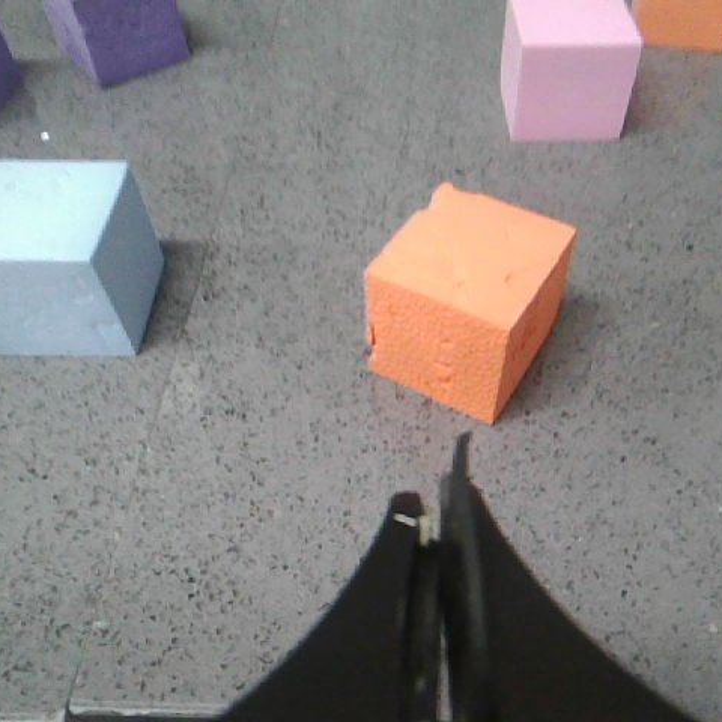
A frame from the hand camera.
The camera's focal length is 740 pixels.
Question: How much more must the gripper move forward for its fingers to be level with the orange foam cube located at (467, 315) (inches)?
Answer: 5.8 in

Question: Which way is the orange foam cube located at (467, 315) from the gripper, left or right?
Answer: right

